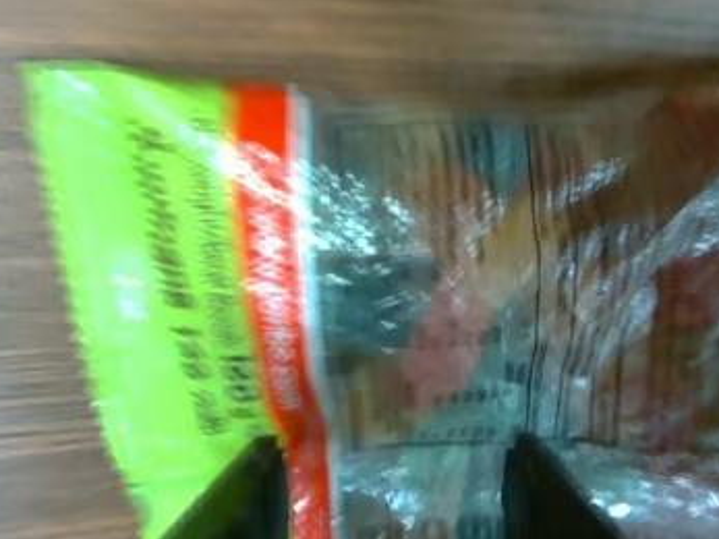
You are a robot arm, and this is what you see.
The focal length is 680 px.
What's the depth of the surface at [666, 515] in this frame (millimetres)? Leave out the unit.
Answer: 109
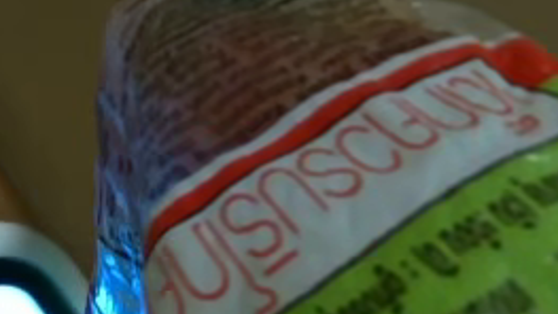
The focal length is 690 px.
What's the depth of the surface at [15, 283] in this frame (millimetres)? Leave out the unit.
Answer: 157
